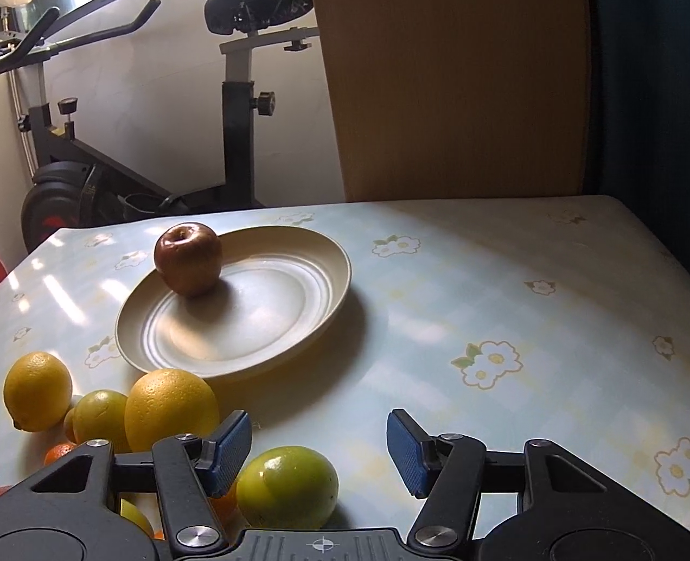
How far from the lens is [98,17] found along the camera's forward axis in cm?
86.6

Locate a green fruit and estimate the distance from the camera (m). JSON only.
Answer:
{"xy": [286, 486], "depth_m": 0.156}

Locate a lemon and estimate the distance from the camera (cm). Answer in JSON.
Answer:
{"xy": [37, 390], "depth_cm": 22.2}

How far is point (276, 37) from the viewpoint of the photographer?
0.683 metres

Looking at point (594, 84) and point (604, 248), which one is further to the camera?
point (594, 84)

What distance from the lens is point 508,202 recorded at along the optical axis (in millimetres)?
442

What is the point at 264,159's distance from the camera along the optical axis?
1.133 m

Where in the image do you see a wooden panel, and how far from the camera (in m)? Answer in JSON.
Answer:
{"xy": [455, 73], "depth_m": 0.411}

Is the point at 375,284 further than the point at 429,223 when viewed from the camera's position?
No

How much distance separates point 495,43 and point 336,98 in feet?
0.655

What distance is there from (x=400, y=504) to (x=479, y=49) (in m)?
0.446

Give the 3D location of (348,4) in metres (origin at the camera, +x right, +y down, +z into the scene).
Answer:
(0.009, -0.310, 0.378)

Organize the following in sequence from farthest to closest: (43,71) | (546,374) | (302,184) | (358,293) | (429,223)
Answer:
(302,184), (43,71), (429,223), (358,293), (546,374)

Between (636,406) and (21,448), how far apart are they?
0.447 meters

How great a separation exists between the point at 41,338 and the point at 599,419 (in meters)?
0.501

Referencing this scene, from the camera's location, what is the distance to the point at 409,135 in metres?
0.462

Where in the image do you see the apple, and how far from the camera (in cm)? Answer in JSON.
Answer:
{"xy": [188, 258], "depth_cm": 32.0}

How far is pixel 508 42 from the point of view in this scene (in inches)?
14.88

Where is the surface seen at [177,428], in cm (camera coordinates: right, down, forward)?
(-8.6, 7.5, 18.7)

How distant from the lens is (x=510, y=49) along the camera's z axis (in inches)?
15.03

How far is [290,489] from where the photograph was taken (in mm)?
155
